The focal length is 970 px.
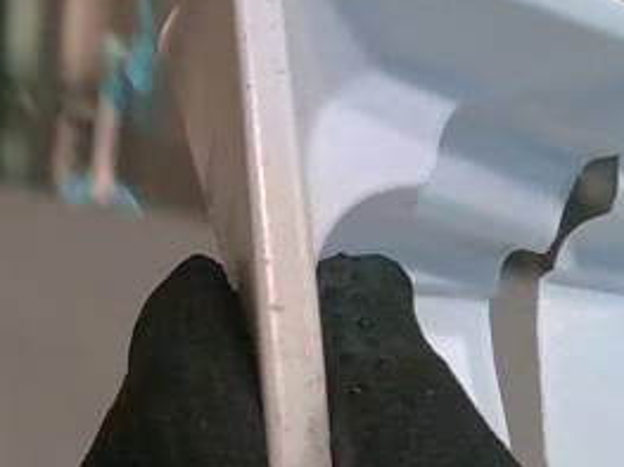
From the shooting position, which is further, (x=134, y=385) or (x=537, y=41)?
(x=537, y=41)

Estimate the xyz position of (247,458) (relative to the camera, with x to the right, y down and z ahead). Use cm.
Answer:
(-0.4, 1.5, 6.3)

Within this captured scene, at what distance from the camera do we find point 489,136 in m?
0.119

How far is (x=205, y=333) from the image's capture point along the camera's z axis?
0.238 feet

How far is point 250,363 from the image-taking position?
0.233 feet

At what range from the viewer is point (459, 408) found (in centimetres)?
6.8

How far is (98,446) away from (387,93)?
2.18 inches

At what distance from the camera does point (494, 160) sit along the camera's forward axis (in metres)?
0.122

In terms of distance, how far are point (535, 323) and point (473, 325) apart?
1.1 centimetres

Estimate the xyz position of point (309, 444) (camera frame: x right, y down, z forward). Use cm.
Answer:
(0.0, 1.4, 6.7)

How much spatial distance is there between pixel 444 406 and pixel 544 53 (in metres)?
0.054

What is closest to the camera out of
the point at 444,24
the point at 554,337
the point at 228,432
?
the point at 228,432

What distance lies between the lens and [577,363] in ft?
0.446

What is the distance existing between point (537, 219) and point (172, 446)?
8.0 cm

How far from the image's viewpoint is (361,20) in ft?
0.323

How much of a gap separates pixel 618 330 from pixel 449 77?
0.172 ft

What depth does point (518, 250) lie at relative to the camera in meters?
0.133

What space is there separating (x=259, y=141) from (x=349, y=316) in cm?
1.5

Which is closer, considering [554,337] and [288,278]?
[288,278]

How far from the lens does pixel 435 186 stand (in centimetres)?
11.7

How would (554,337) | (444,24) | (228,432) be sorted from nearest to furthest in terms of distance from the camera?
(228,432) < (444,24) < (554,337)

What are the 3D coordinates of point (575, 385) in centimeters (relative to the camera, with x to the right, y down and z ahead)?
(3.5, 2.0, 13.5)
